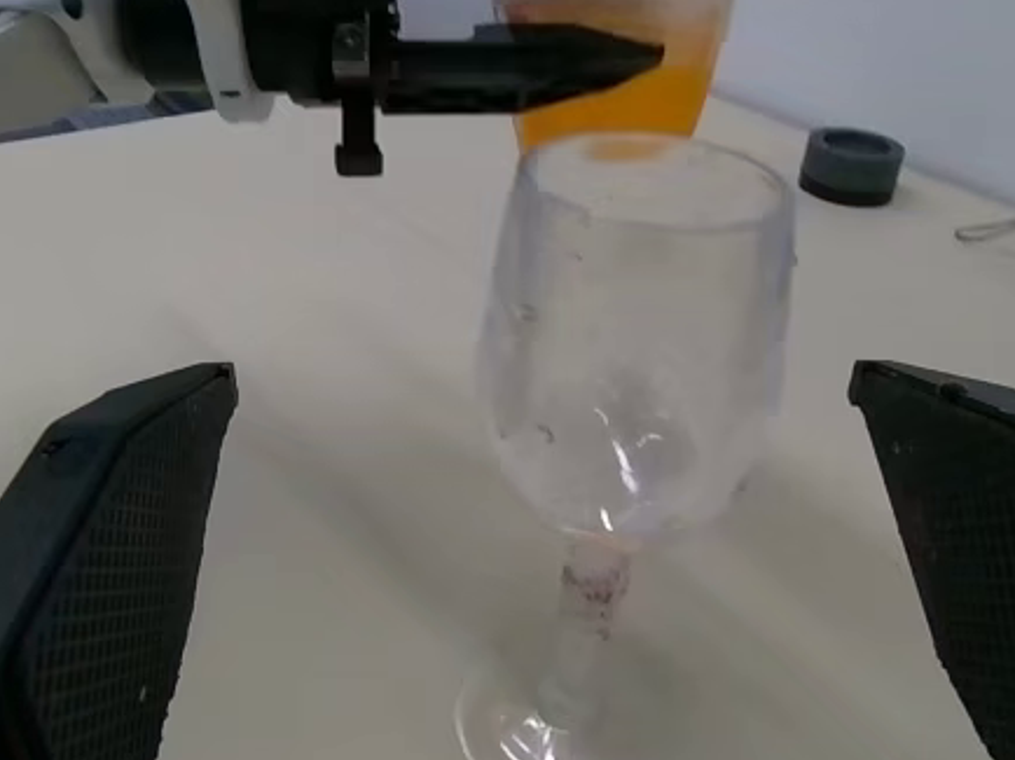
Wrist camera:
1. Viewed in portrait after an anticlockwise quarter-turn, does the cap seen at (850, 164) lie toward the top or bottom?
top
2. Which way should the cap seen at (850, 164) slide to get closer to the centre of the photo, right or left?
left
